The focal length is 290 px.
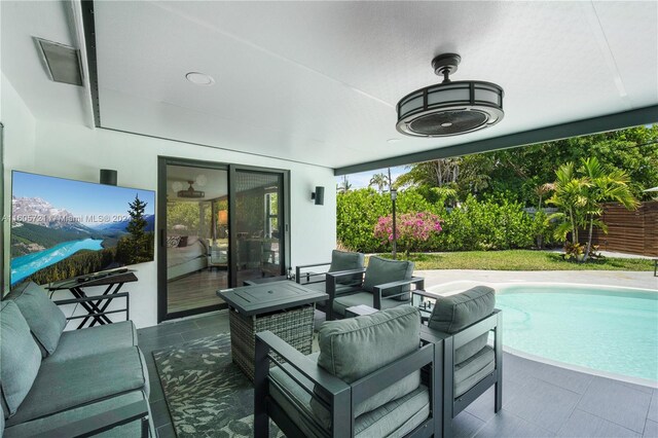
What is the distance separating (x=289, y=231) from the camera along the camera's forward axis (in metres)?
5.18

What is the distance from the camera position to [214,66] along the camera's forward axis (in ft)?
6.63

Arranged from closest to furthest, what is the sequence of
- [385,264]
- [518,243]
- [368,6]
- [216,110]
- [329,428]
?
1. [329,428]
2. [368,6]
3. [216,110]
4. [385,264]
5. [518,243]

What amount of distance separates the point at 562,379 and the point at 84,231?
14.6 feet

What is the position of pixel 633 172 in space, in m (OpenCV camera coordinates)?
(9.34, -1.43, 8.78)

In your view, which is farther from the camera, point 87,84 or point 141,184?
point 141,184

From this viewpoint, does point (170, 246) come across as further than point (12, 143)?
Yes

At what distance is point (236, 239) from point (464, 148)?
3632mm

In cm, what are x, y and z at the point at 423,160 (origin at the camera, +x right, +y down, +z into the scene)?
(152, -94, 464)

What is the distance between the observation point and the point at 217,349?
3.05m

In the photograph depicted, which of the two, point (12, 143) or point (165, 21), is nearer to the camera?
point (165, 21)

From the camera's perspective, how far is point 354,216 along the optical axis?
29.6ft

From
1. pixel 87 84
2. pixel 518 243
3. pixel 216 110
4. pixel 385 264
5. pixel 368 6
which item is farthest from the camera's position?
pixel 518 243

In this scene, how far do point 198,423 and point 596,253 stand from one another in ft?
35.1

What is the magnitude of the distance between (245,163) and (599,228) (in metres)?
10.00

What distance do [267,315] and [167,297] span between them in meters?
2.14

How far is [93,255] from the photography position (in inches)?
112

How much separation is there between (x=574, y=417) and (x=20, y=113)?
493 centimetres

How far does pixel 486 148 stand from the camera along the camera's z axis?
375cm

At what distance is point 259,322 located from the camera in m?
2.48

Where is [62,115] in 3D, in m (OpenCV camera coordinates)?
(-2.72, -1.05, 2.92)

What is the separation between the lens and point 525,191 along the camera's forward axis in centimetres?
1079

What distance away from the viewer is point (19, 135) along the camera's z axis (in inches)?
97.1
